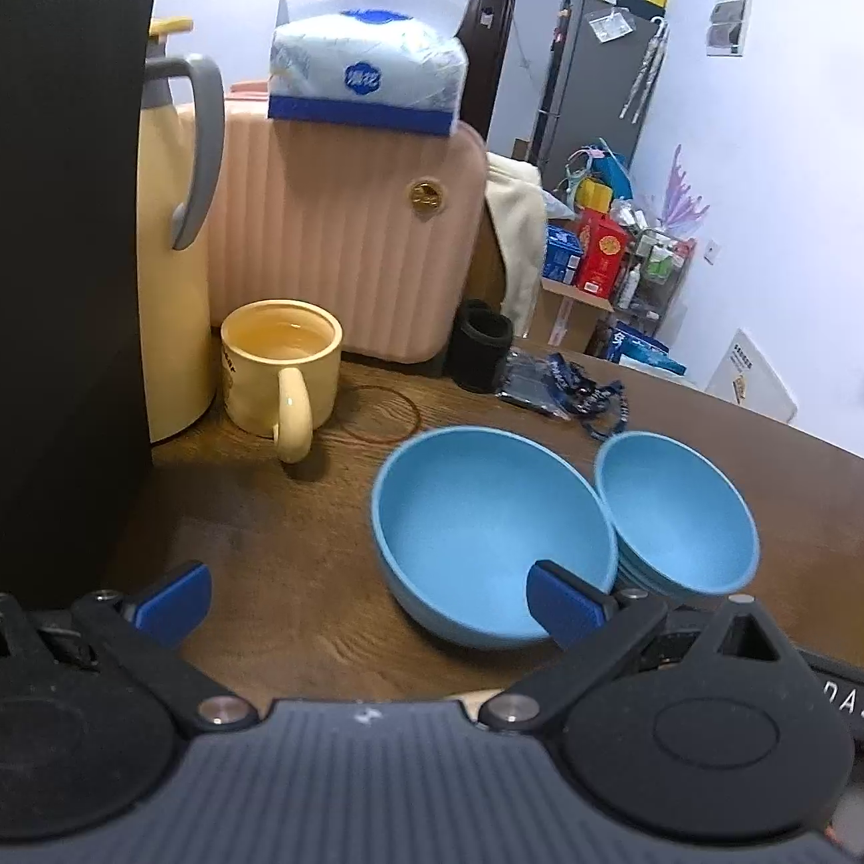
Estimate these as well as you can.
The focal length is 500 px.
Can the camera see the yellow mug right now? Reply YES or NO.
YES
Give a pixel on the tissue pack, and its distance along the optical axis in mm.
(367, 74), 283 millimeters
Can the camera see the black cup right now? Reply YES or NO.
YES
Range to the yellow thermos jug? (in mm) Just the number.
294
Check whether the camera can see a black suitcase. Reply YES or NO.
NO
